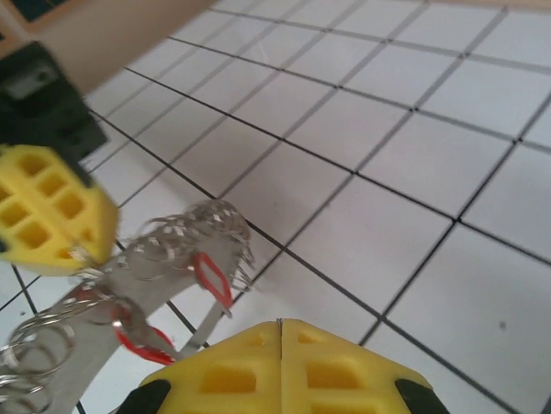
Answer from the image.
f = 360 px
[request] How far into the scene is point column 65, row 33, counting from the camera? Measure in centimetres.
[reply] ~62.8 cm.
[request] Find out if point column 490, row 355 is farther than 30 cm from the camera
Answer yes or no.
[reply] No.
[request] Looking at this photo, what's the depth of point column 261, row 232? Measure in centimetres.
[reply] ~33.4 cm.
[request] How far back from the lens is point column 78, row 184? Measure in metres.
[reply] ~0.163 m.
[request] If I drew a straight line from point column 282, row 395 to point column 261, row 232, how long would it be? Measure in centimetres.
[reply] ~27.6 cm.
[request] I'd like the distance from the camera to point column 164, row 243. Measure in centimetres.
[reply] ~18.5 cm.
